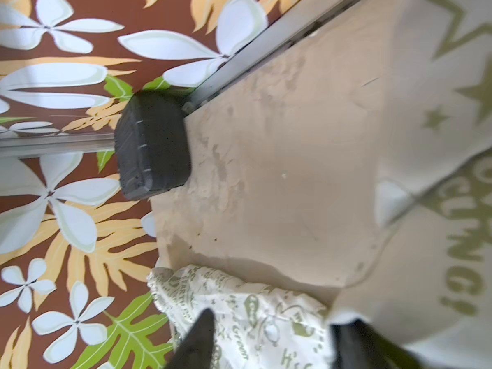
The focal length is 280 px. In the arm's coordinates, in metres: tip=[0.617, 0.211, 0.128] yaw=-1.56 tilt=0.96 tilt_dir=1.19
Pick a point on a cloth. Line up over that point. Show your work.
Cloth: at (273, 357)
Where the gripper would land: (424, 243)
Error right in the picture ≈ -0.108 m
Error up in the picture ≈ -0.132 m
Picture right, in the arm's axes = (cos(yaw), sin(yaw)) = (cos(-1.56), sin(-1.56)) = (0.011, -1.000)
Picture up, in the arm's axes = (-sin(yaw), cos(yaw)) = (1.000, 0.011)
Move = error right × picture right + error up × picture up = -0.108 × (0.011, -1.000) + (-0.132) × (1.000, 0.011) = (-0.133, 0.107) m
Target = tip + move = (0.617, 0.211) + (-0.133, 0.107) = (0.484, 0.318) m
Length of the move = √((-0.133)² + 0.107²) = 0.171 m
Lined up already (within 0.02 m)? 0.171 ≥ 0.02, so no
